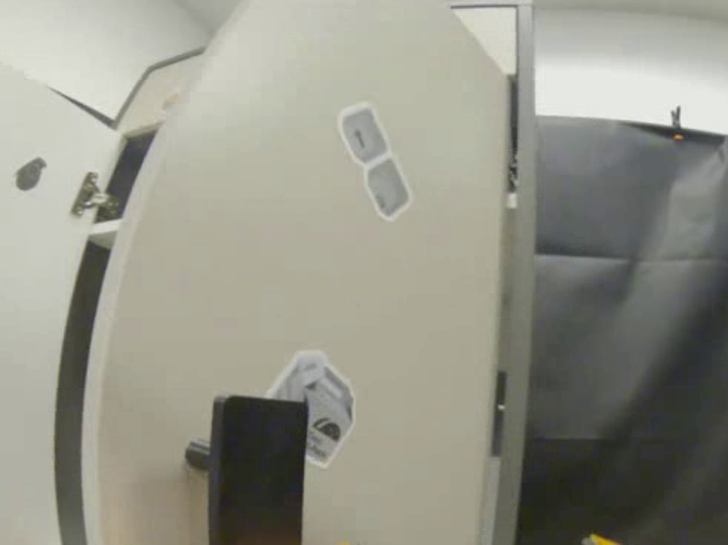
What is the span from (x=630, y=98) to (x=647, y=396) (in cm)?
81.2

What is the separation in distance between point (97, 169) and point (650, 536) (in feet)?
3.524

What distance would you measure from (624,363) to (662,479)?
25.0 centimetres

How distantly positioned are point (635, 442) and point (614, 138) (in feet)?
2.403

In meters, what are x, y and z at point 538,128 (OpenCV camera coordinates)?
(0.369, -0.385, 0.974)

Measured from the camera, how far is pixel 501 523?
262mm

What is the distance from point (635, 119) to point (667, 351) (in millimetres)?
635

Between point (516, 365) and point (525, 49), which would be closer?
point (516, 365)

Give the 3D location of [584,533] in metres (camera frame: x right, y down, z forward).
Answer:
(0.375, 0.509, 0.638)

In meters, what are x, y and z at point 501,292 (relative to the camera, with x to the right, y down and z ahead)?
(0.097, 0.015, 0.324)

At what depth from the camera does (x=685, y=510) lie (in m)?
0.586

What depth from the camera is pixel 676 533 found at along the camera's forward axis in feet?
1.884

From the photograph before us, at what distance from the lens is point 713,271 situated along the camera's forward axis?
28.20 inches

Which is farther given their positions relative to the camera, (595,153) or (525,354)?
(595,153)

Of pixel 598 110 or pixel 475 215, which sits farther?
pixel 598 110

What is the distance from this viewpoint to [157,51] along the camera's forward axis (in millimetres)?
628

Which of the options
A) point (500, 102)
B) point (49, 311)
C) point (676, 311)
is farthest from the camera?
point (676, 311)

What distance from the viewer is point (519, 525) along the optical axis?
0.680 m

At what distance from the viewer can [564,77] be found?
41.58 inches

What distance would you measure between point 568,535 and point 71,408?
81.3 centimetres

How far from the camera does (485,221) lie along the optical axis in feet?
1.062

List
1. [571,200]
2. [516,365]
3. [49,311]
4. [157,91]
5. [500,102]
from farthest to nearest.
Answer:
[571,200], [157,91], [49,311], [500,102], [516,365]

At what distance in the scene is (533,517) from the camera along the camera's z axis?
0.678m
